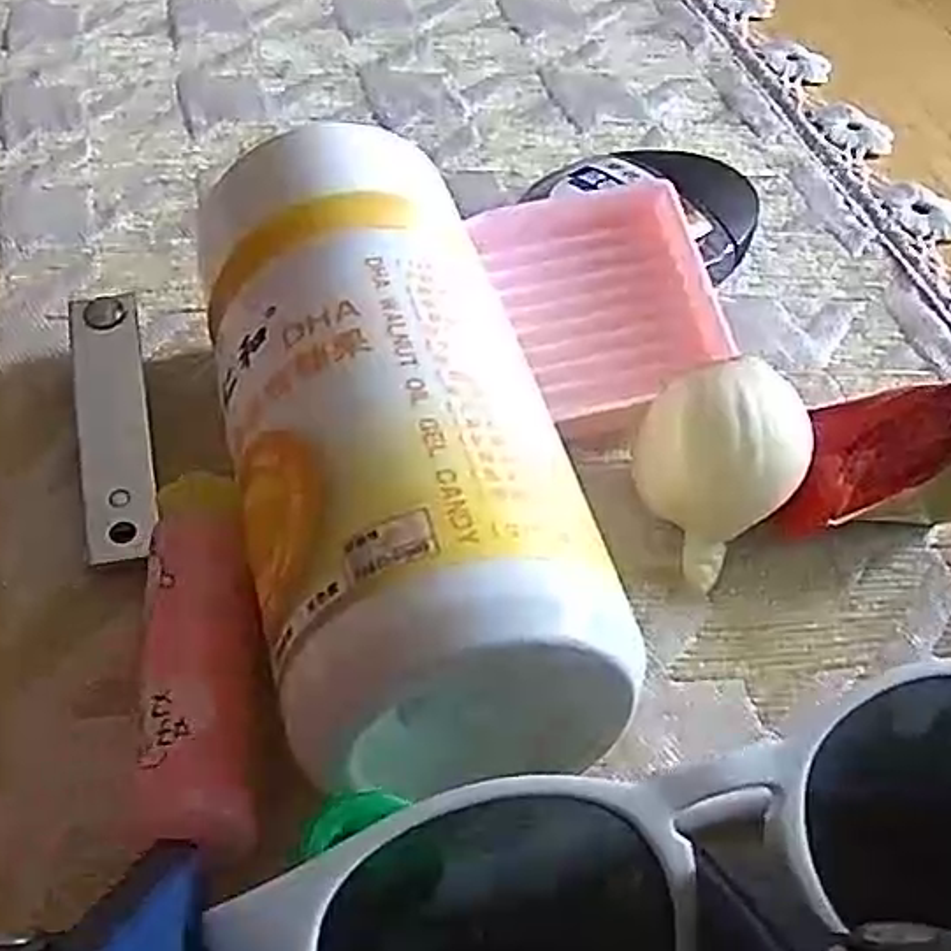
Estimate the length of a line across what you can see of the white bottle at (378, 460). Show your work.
Actual span ≈ 4.2 cm
Edges: (240, 491), (551, 422)
Apparent span = √((551 - 240)² + (491 - 422)²) = 319 px
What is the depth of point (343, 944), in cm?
14.3
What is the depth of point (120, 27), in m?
0.314
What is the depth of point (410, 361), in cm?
16.9
